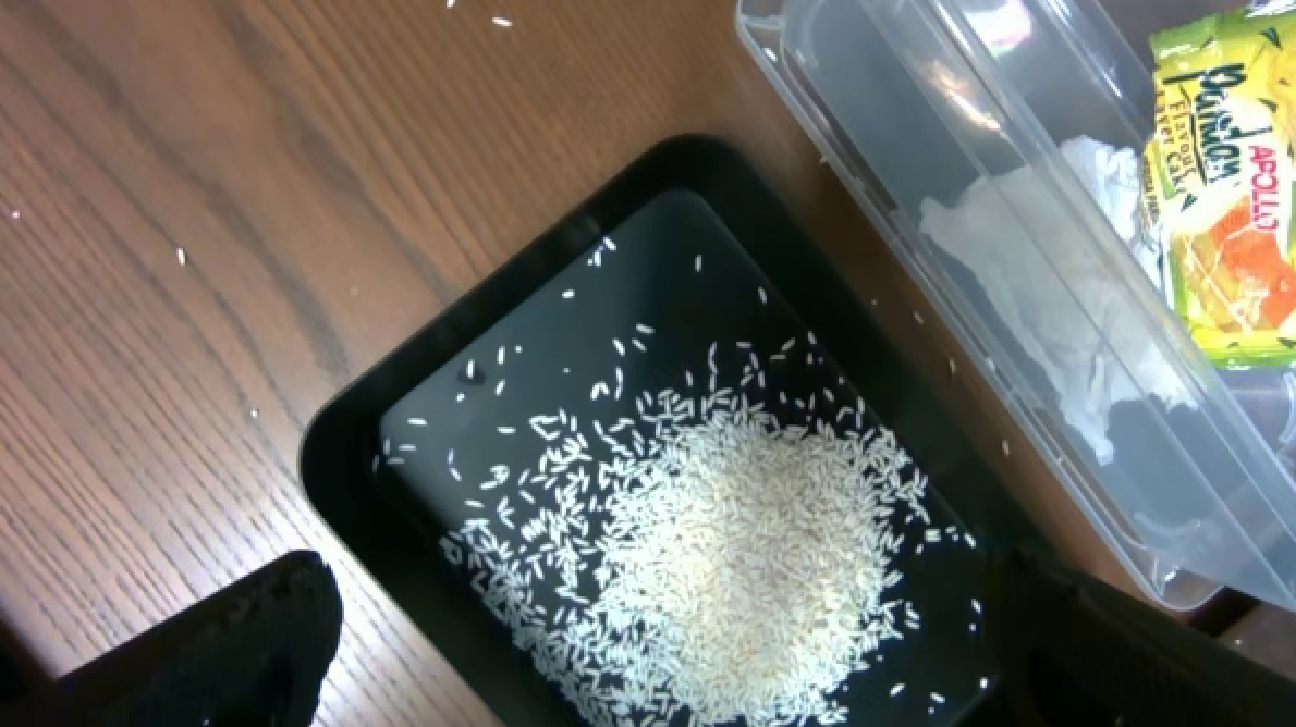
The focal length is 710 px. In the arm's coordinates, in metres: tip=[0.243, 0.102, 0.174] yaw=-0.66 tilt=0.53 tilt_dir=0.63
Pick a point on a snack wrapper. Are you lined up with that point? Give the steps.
Snack wrapper: pixel (1238, 159)
Where the gripper would land: (576, 446)
Offset right in the picture ≈ 0.234 m
Offset up in the picture ≈ 0.108 m
Picture right, in the arm's axes = (cos(yaw), sin(yaw)) = (cos(-0.66), sin(-0.66)) = (0.790, -0.613)
Picture up, in the arm's axes = (-sin(yaw), cos(yaw)) = (0.613, 0.790)
Move = offset right × picture right + offset up × picture up = 0.234 × (0.790, -0.613) + 0.108 × (0.613, 0.790) = (0.251, -0.058) m
Goal = tip + move = (0.243, 0.102) + (0.251, -0.058) = (0.494, 0.044) m
Length of the move = √(0.251² + (-0.058)²) = 0.258 m
Lined up (within 0.02 m)? 0.258 ≥ 0.02, so no
